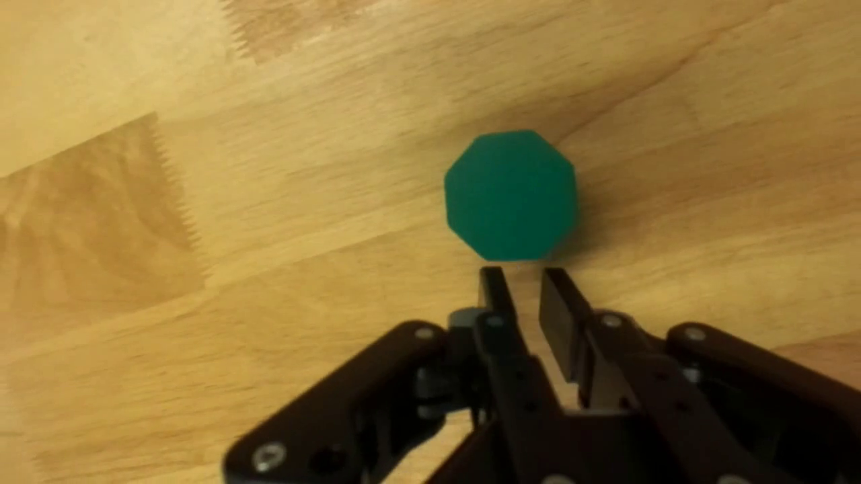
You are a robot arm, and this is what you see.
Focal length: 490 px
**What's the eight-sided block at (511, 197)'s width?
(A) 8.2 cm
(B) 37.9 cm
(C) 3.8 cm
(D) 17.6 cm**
C

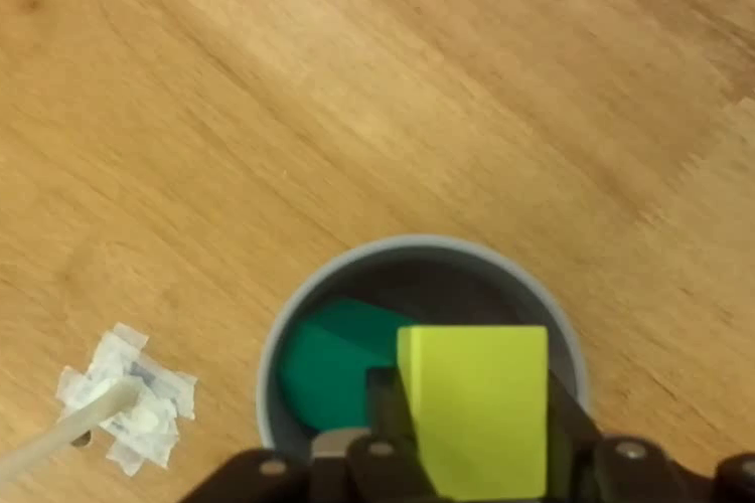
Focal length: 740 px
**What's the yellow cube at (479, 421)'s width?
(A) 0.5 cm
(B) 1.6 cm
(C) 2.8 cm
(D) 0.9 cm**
C

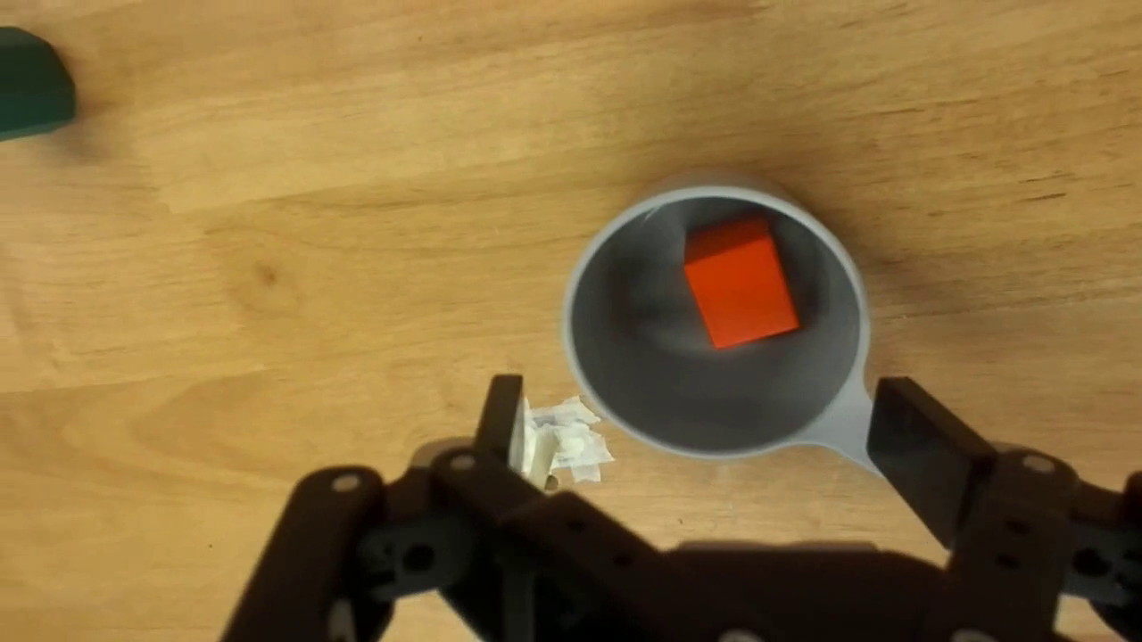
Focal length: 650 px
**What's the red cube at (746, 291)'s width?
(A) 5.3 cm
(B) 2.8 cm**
B

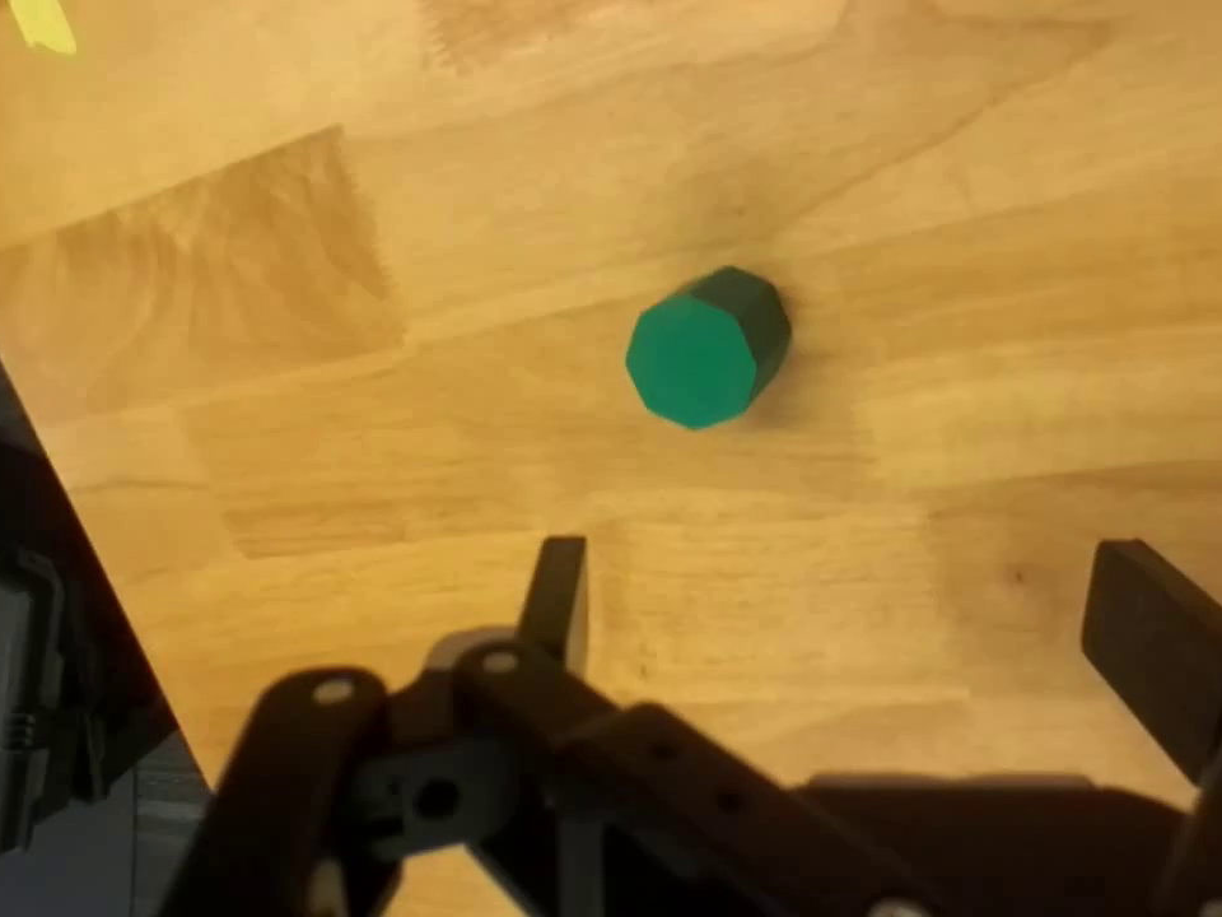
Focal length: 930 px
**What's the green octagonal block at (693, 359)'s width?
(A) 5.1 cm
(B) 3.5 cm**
A

